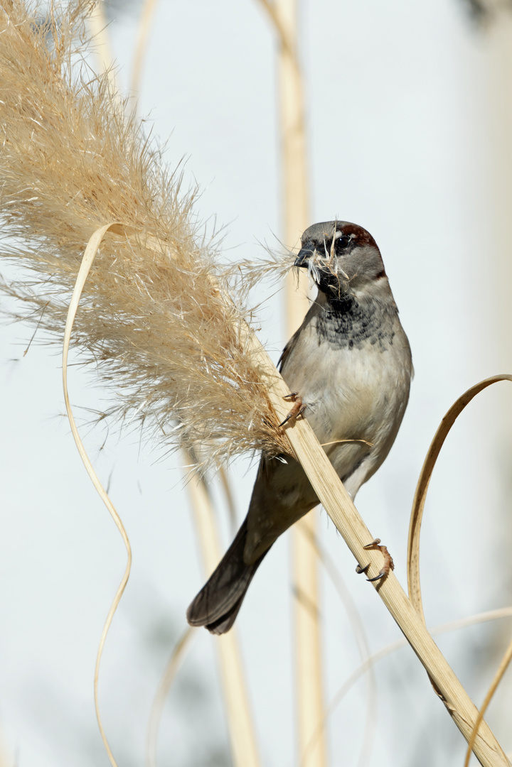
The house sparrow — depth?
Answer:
Approximately 329 mm.
